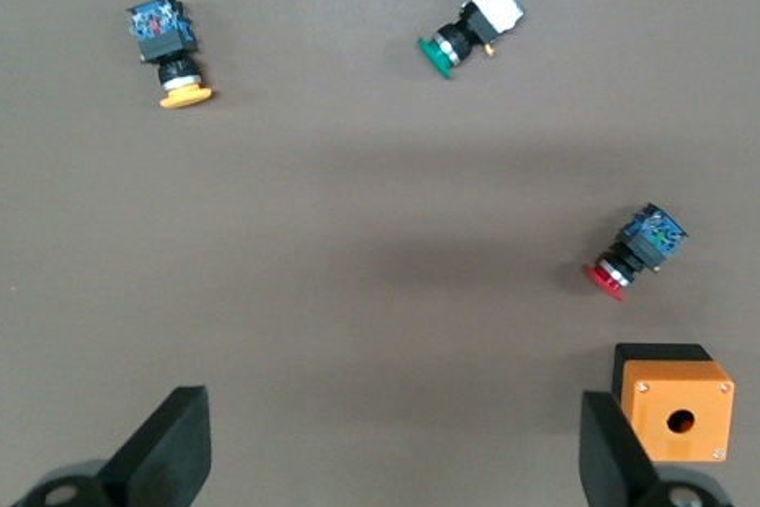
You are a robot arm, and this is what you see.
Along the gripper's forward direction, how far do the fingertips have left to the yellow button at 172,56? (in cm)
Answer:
Around 33.3 cm to go.
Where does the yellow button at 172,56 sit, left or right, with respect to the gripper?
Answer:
My answer: left.
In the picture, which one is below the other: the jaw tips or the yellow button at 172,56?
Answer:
The jaw tips appear below the yellow button at 172,56 in the picture.
